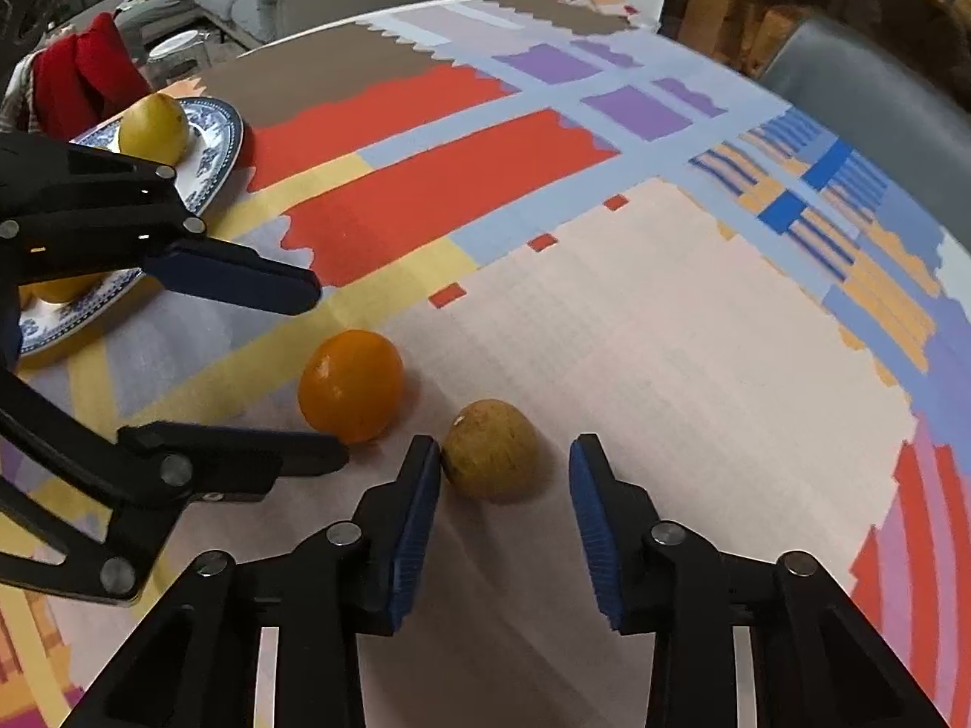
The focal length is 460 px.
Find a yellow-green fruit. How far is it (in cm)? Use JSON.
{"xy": [491, 444], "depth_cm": 11.4}
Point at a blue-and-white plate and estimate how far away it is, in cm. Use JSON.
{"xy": [214, 123], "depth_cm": 22.7}
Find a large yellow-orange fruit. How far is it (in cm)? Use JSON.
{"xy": [350, 384], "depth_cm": 12.3}
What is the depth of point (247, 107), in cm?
26.1
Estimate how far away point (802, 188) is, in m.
0.258
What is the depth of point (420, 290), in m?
0.176
